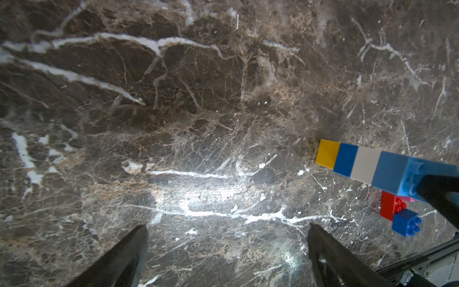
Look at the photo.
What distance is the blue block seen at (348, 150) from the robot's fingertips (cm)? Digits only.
15.7

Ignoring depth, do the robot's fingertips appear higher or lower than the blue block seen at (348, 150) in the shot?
lower

